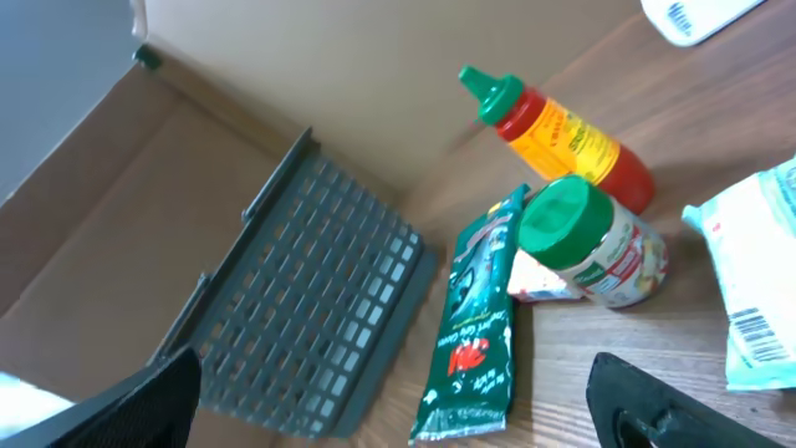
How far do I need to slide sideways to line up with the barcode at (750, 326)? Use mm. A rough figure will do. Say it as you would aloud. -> right by one hundred sixty-five millimetres
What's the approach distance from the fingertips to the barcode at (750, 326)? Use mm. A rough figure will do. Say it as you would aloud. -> seventy-nine millimetres
